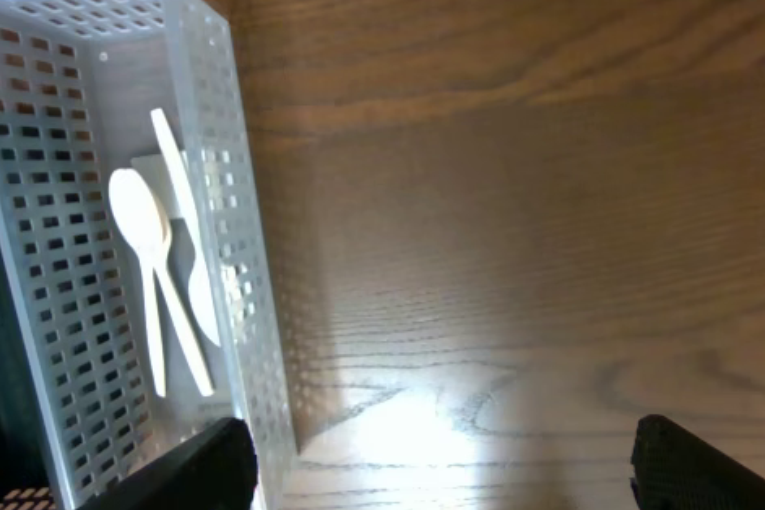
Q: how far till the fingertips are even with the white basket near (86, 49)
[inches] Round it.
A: 12 in ahead.
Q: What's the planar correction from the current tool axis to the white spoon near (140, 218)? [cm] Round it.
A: To center the white spoon near (140, 218) on the tool axis, the gripper moves 20 cm to the left and 5 cm down.
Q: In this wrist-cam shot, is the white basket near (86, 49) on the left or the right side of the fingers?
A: Left for the white basket near (86, 49).
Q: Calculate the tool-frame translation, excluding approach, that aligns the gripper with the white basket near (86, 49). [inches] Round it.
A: It's 9 in to the left and 2 in up.
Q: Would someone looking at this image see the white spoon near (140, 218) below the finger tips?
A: No.
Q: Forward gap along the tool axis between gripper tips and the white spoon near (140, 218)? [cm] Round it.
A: 26 cm more.
